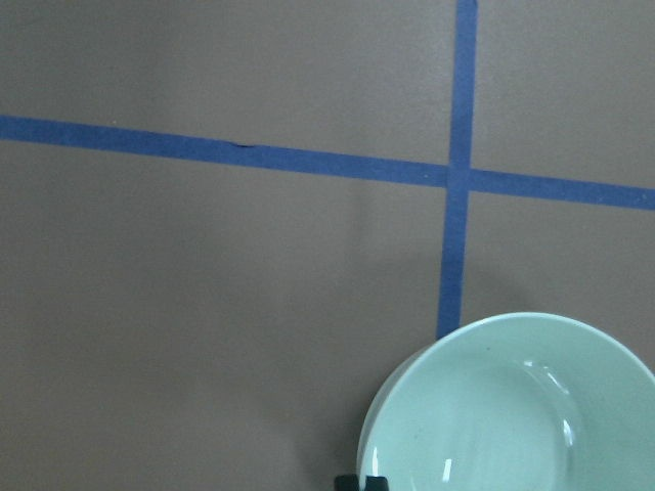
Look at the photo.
* **estimated 3D distance, the spot at (x=445, y=51) to the spot at (x=150, y=321):** 17.4 centimeters
* **camera-to-spot at (x=30, y=301) distance:** 19.1 centimeters
* **the spot at (x=142, y=296) depth value:** 19.5 centimeters
* **the spot at (x=247, y=464) → the spot at (x=216, y=80) length:** 16.2 centimeters
* **the spot at (x=369, y=227) depth (from camera):** 20.5 centimeters
* **distance from camera to the spot at (x=150, y=321):** 19.5 centimeters
